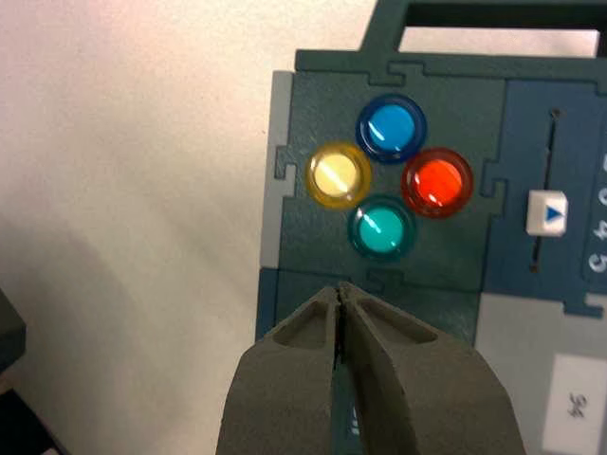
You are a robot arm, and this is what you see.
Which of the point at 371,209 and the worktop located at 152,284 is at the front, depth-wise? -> The point at 371,209.
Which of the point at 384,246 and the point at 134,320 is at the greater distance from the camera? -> The point at 134,320.
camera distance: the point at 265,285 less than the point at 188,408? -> Yes.
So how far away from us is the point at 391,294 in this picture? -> 19.8 centimetres.
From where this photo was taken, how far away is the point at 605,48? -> 19.0 centimetres.
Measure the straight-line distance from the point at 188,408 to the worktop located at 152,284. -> 10.3 centimetres.
